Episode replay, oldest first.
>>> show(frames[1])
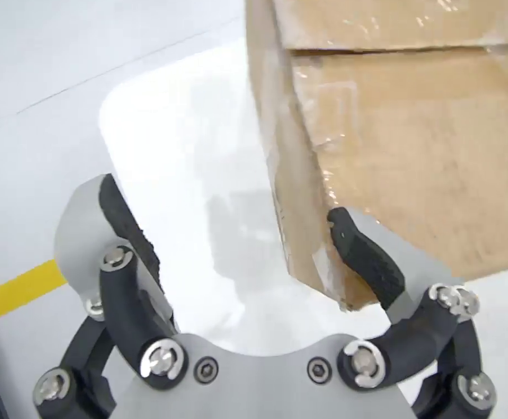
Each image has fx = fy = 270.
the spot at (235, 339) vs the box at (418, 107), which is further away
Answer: The spot at (235, 339) sits farther back.
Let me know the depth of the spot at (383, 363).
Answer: Estimated at 5.9 cm.
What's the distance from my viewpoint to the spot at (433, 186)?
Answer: 11.9 cm from the camera.
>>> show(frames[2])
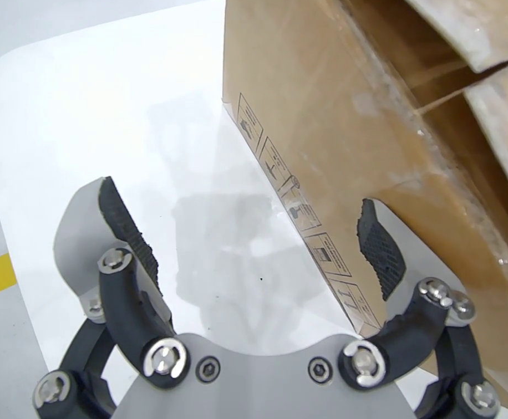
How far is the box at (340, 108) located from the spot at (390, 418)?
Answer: 9.4 cm or so.
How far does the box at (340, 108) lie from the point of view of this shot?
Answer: Its depth is about 10.0 cm.
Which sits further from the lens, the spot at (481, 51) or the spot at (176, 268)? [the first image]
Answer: The more distant is the spot at (176, 268).
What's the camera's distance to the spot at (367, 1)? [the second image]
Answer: Estimated at 7.8 cm.
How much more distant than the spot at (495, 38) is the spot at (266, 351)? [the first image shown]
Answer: It's 12.5 cm deeper.
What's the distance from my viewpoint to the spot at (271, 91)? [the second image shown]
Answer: Estimated at 14.3 cm.
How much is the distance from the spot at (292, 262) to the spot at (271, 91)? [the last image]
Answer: About 13.5 cm, straight-line.
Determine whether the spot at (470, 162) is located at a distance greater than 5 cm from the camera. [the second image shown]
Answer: yes
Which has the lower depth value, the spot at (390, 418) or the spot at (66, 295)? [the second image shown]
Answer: The spot at (390, 418), I think.
